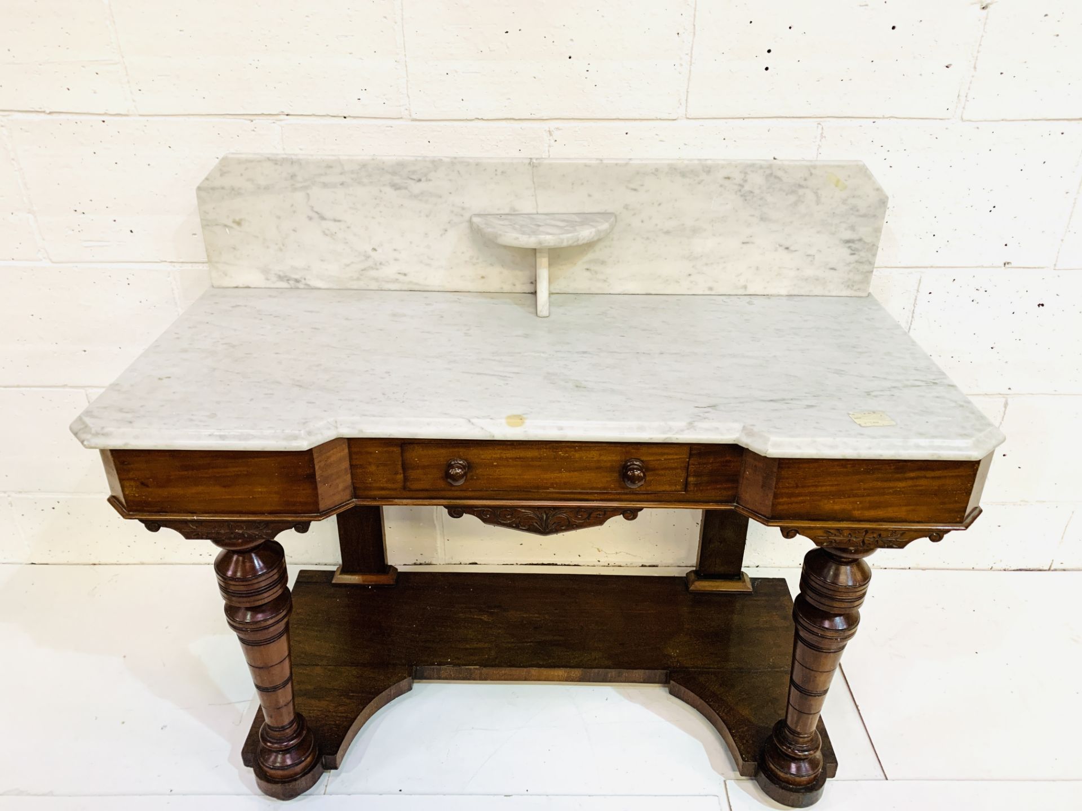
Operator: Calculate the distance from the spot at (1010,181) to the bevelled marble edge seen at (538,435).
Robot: 102 centimeters.
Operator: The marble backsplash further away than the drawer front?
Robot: Yep.
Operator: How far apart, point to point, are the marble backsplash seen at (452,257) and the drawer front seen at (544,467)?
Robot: 52 centimeters.
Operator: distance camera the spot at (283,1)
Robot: 176 centimeters.
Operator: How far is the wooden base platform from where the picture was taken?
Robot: 203 centimeters.
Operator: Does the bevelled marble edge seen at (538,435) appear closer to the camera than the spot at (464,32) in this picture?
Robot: Yep.
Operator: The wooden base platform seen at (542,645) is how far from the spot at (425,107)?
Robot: 98 centimeters.
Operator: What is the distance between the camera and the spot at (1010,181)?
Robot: 190 centimeters.
